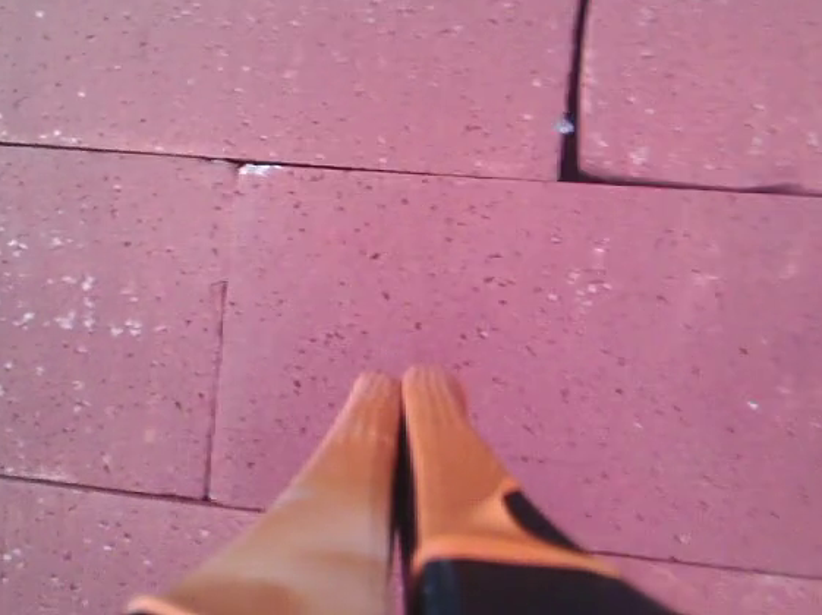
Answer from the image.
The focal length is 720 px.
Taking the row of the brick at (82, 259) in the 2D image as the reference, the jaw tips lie below it.
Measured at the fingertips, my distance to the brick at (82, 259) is 0.182 m.
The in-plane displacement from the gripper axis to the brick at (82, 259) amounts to 0.114 m left and 0.028 m down.
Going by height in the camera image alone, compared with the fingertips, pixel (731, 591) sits lower.
